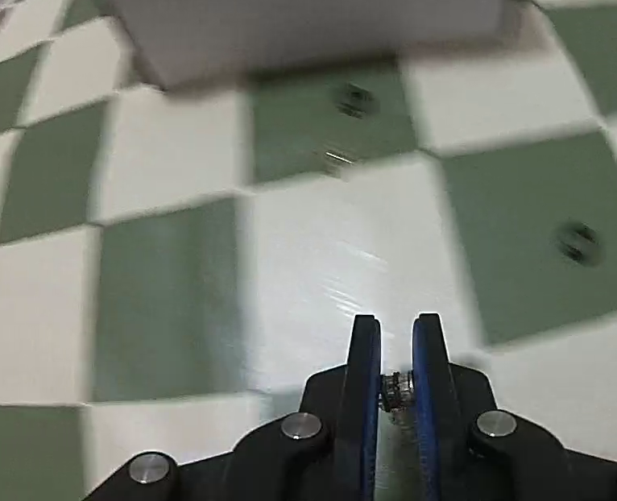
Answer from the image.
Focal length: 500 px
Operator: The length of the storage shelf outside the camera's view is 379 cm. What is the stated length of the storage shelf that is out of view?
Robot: 379 cm
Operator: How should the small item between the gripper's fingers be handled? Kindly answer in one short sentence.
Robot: It should be held firmly but gently so that it does not slip out and roll away.
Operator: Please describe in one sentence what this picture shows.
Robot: A black two-fingered gripper with blue inner pads holds a small metallic piece above a green-and-cream checkered surface, on which a few small objects lie near a pale grey, box-like object.
Operator: Between the green-and-cream checkered table at <550, 55> and the spot at pixel <451, 212>, how far is it? Roughly is fine.
Robot: approx. 0.09 m
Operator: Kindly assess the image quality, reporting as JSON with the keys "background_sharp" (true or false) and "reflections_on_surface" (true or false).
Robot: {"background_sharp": false, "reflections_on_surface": true}
